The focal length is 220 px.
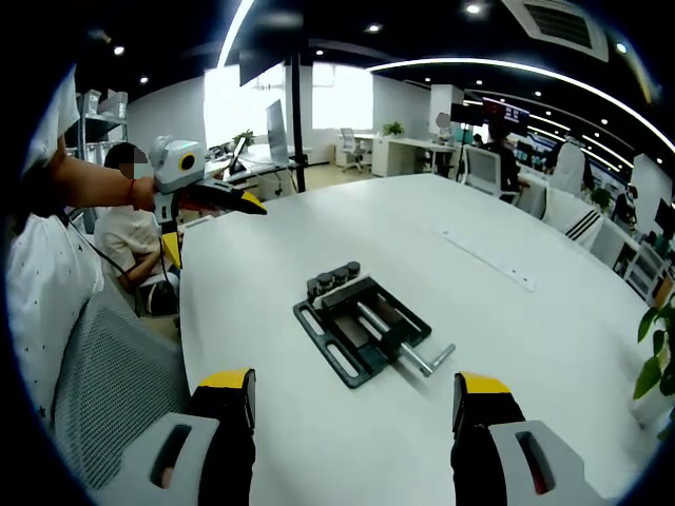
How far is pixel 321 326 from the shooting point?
29.8 centimetres

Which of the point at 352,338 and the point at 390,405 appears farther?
the point at 352,338

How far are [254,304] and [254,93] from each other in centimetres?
446.0

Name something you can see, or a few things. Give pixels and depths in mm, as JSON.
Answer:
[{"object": "vise", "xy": [364, 328], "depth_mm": 268}]

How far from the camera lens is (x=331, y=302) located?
27.8 centimetres

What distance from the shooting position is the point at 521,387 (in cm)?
20.0

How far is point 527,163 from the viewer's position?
10.616 feet

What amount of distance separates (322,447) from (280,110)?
88.6cm

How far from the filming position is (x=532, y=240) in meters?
0.531

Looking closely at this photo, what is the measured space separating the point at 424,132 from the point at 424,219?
5.856 meters

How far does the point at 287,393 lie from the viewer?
0.219 m

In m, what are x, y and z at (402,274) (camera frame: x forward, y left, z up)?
(0.396, -0.097, -0.013)

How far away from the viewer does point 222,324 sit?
294 mm

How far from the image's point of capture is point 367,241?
48.6cm

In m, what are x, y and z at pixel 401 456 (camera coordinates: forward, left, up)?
(0.159, -0.053, -0.190)

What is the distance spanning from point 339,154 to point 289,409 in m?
4.629

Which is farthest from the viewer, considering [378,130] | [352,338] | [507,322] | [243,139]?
[378,130]

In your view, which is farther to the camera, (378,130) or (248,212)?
(378,130)
